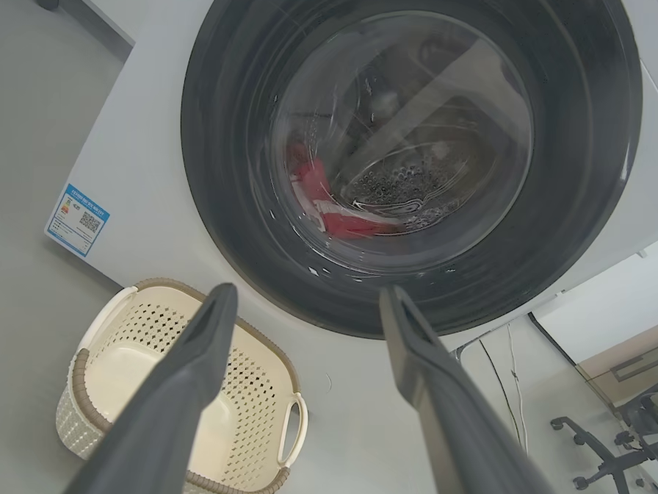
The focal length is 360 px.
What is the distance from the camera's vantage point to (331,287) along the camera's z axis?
0.430 m

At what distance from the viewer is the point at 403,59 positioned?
361 mm

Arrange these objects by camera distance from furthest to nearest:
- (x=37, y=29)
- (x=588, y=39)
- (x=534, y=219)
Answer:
(x=37, y=29), (x=534, y=219), (x=588, y=39)

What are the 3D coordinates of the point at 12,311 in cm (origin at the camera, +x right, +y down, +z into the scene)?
(-39.1, 8.0, 41.5)

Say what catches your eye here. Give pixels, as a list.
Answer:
- office chair (653,434)

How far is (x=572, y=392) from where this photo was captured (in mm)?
2266

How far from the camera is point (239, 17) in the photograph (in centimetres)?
28.8

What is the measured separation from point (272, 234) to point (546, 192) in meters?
0.288

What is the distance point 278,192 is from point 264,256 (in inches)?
3.22

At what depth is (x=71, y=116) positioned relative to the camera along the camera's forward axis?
2.231 feet

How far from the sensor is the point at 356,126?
42.0 centimetres

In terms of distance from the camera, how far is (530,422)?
151.5cm

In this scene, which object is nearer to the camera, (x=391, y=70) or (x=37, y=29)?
(x=391, y=70)

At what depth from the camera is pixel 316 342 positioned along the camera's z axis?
52.5 centimetres

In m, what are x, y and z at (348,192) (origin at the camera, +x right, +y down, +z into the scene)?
(0.025, -0.071, 0.473)

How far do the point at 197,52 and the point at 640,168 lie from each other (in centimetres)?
44.0

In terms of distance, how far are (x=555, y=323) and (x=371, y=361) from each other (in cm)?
277.6

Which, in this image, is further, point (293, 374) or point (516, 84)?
point (293, 374)
